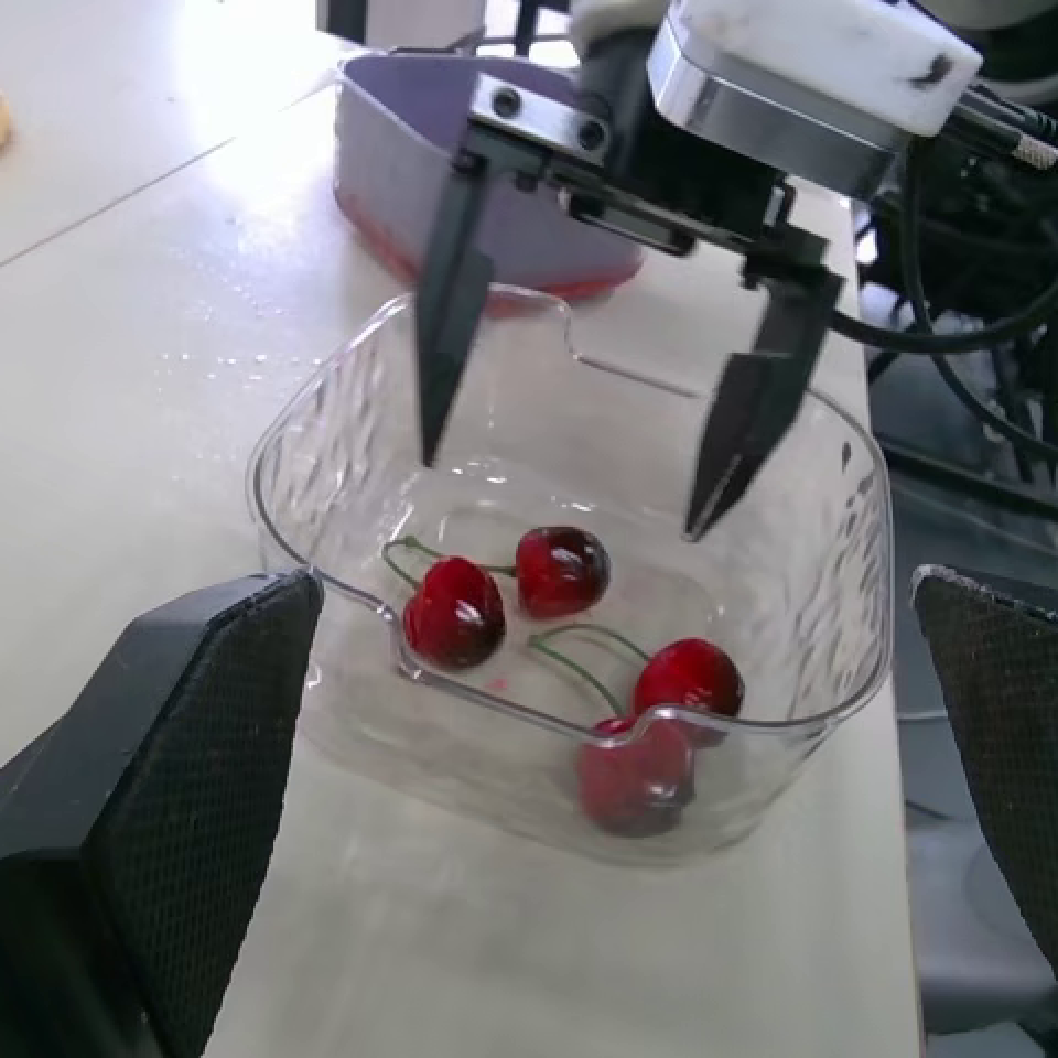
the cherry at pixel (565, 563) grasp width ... 29 millimeters.
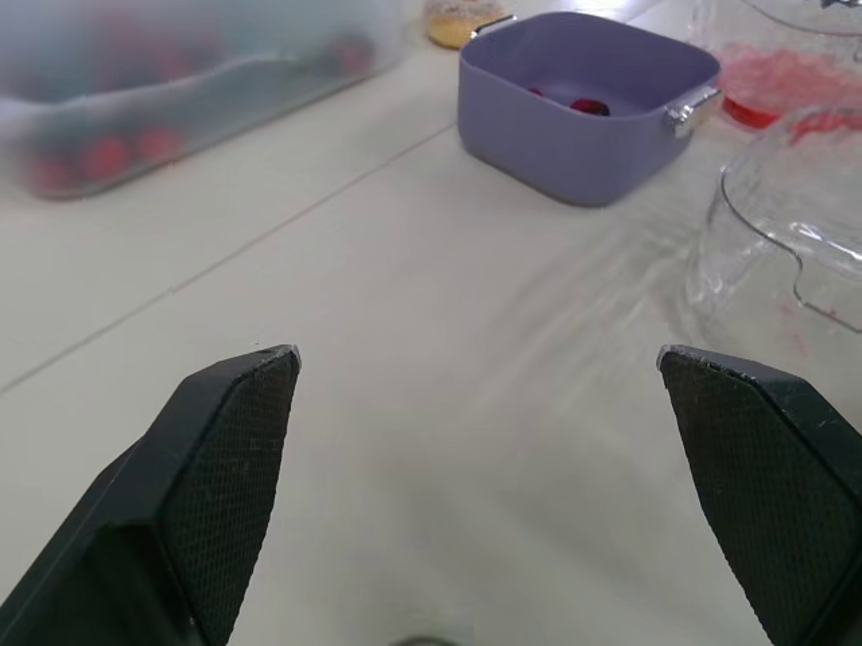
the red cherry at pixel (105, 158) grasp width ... 28 millimeters.
